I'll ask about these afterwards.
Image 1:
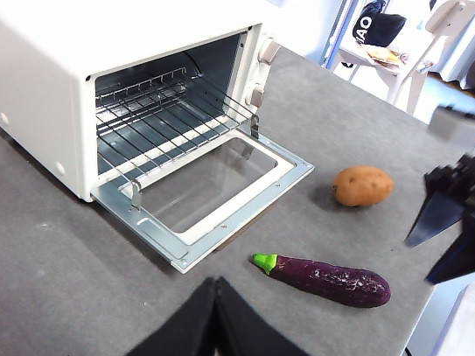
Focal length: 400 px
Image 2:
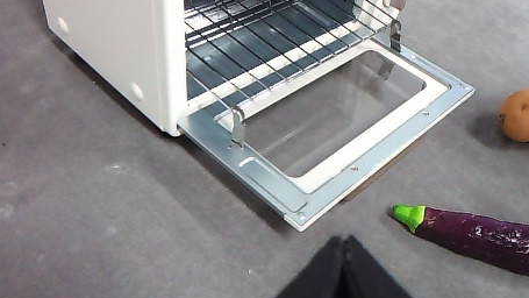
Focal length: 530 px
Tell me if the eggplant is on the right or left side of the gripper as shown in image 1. right
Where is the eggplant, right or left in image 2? right
